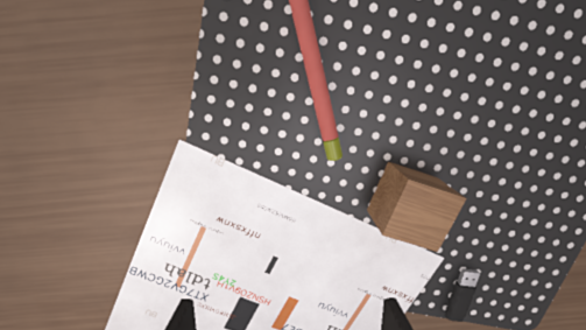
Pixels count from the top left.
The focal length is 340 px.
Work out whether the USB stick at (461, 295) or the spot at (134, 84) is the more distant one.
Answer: The USB stick at (461, 295)
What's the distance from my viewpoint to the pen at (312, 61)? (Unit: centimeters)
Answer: Approx. 19.9 cm
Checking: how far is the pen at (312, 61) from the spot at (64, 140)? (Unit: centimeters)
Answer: Approx. 16.8 cm
